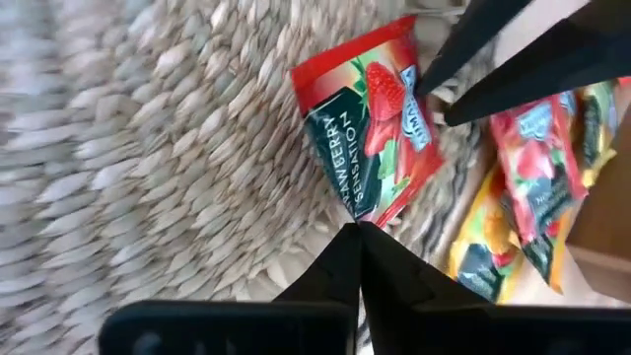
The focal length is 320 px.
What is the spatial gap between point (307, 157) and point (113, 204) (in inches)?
2.27

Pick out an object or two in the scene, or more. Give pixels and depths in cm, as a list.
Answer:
- red strawberry tea sachet (370, 138): 11.2 cm

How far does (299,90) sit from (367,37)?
33 mm

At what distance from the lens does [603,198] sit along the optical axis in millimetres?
231

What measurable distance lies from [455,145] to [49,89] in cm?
15.2

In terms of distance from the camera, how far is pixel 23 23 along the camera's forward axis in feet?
0.219

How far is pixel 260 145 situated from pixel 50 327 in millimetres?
68

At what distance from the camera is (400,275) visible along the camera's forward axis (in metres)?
0.067

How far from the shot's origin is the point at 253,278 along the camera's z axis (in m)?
0.100

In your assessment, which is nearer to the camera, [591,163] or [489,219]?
[489,219]

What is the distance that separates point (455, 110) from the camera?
13.3 cm

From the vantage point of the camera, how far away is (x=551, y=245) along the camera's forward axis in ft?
0.608

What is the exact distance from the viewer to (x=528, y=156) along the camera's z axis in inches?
6.53

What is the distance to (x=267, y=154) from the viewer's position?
100 millimetres

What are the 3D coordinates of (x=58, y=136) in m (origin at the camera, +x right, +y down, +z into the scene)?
(-0.059, -0.010, 0.071)

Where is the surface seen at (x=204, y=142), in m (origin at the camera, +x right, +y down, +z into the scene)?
(-0.031, -0.011, 0.088)

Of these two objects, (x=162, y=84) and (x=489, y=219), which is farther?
(x=489, y=219)

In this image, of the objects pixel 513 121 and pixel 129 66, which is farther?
pixel 513 121
